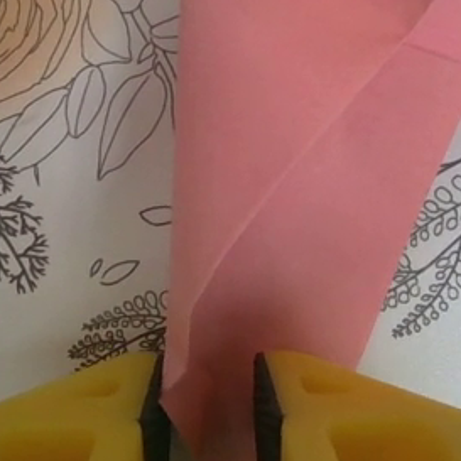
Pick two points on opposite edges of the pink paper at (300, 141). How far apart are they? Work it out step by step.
Actual size ≈ 4.0 cm
Opposite edges: (178, 136), (446, 148)
Apparent size = √((446 − 178)² + (148 − 136)²) = 268 px
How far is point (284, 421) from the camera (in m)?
0.069
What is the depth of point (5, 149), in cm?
10.0
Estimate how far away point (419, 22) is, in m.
0.096
